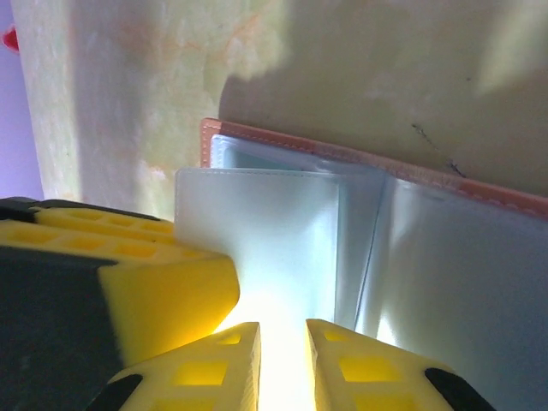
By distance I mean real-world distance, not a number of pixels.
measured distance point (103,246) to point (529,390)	10.5 cm
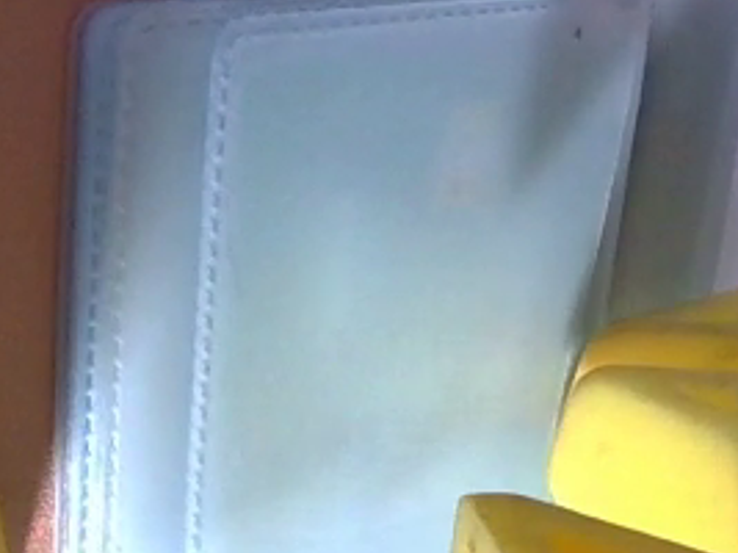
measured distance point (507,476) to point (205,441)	4.3 cm
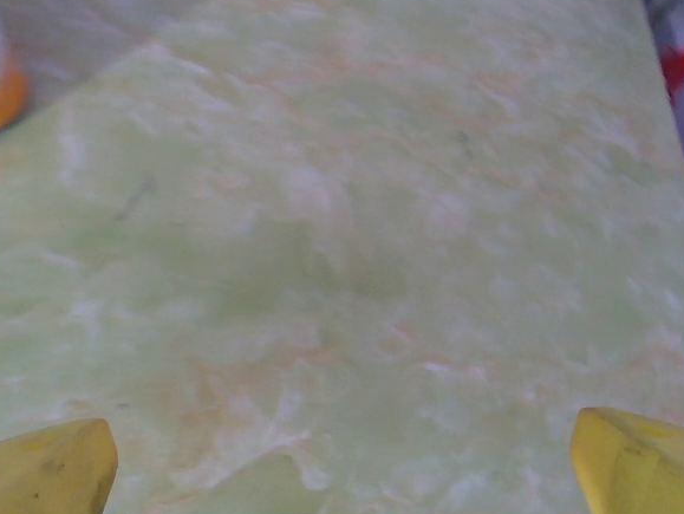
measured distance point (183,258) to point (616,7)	42.1 cm
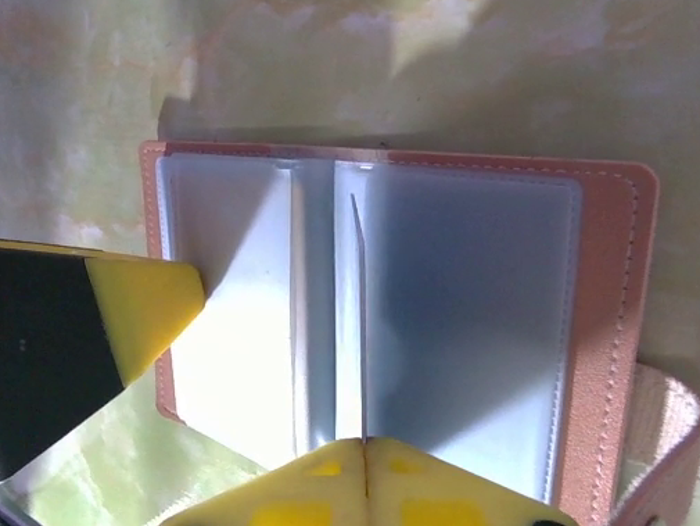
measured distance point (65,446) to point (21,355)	19.0 cm
